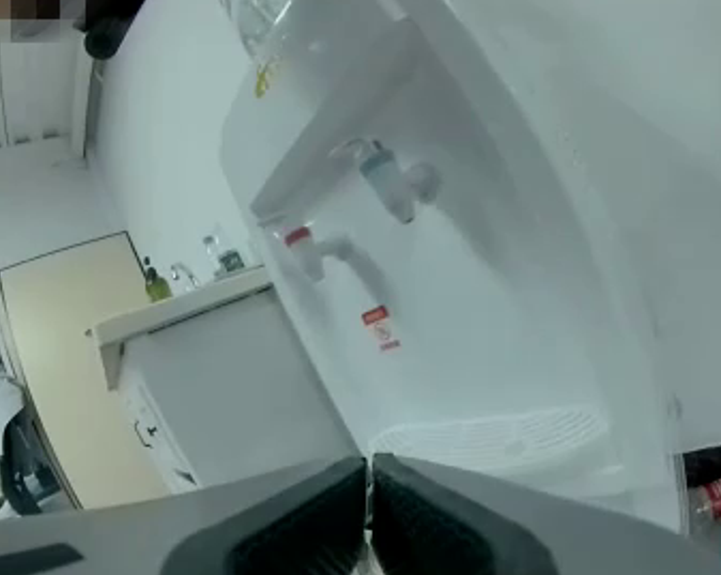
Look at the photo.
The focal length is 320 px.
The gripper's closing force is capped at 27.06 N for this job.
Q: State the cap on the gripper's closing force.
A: 27.06 N
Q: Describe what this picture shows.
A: A gripper is in front of a white water dispenser with a red and a blue tap, with a white counter, a faucet, bottles and a tan door in the background.
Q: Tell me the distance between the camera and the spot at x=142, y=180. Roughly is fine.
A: 60 in
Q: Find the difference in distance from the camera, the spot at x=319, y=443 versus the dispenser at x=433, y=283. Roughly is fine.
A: 23 in
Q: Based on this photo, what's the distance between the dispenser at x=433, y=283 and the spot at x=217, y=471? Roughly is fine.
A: 26 in
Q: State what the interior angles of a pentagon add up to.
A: The interior angles of a pentagon add up to 540 degrees.
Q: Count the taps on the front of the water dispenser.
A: Two taps
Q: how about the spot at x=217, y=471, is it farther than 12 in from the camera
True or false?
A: true
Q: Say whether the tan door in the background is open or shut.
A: The tan door appears to be shut.
